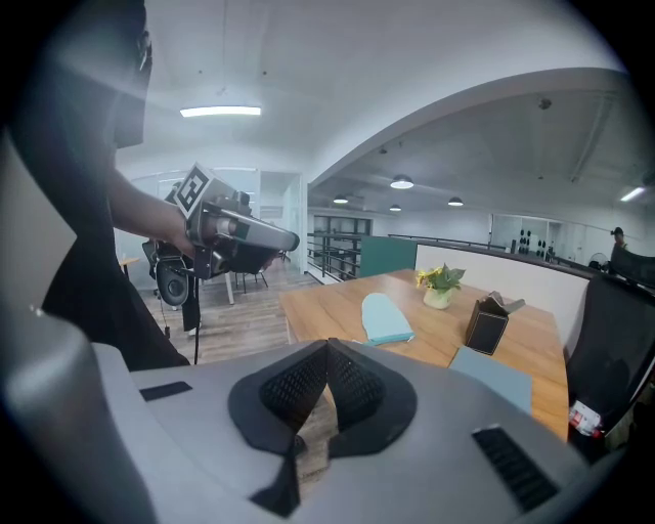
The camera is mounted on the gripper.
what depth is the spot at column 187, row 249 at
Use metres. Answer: approximately 0.178 m
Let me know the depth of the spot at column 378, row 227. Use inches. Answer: approximately 222.0 in
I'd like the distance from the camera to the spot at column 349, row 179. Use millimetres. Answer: approximately 4384 mm
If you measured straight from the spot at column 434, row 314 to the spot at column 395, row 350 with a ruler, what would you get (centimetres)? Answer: approximately 27.5 cm
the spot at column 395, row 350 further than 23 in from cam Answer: no
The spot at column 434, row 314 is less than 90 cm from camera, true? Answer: yes
